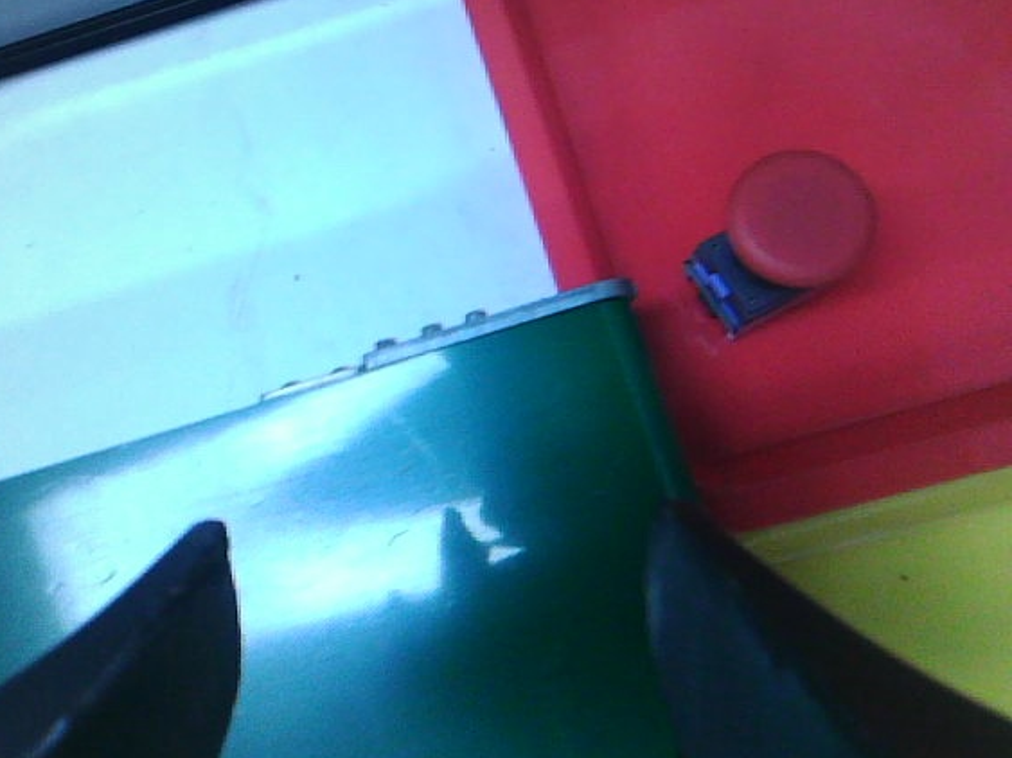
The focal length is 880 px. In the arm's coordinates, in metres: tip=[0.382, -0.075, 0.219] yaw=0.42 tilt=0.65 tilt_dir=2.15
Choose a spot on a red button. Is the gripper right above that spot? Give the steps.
Red button: pixel (784, 232)
Where the gripper would land: (509, 585)
Offset right in the image ≈ 0.077 m
Offset up in the image ≈ 0.089 m
Image right, in the arm's axes = (cos(yaw), sin(yaw)) = (cos(0.42), sin(0.42)) = (0.913, 0.408)
Image up, in the arm's axes = (-sin(yaw), cos(yaw)) = (-0.408, 0.913)
Move = offset right × image right + offset up × image up = 0.077 × (0.913, 0.408) + 0.089 × (-0.408, 0.913) = (0.034, 0.113) m
Goal = tip + move = (0.382, -0.075) + (0.034, 0.113) = (0.416, 0.038) m
Length of the move = √(0.034² + 0.113²) = 0.118 m
Lined up (within 0.02 m)? 0.118 ≥ 0.02, so no
